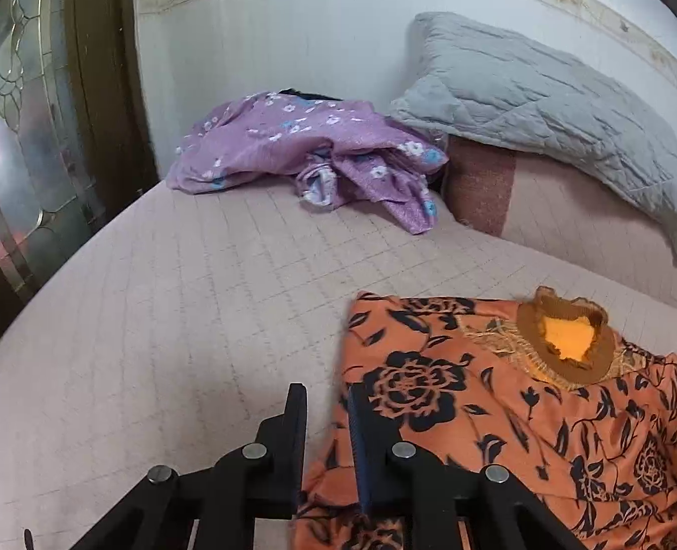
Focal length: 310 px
Camera-to-bed at <149, 319> range (centimetres)? Roughly is fine. Digits only.
Answer: 26
Depth-wise, which is further back, the point at <577, 219> or the point at <488, 112>?
Answer: point at <577, 219>
For this photo, is the point at <194, 458> or the point at <484, 127> closer to the camera?
Answer: point at <194, 458>
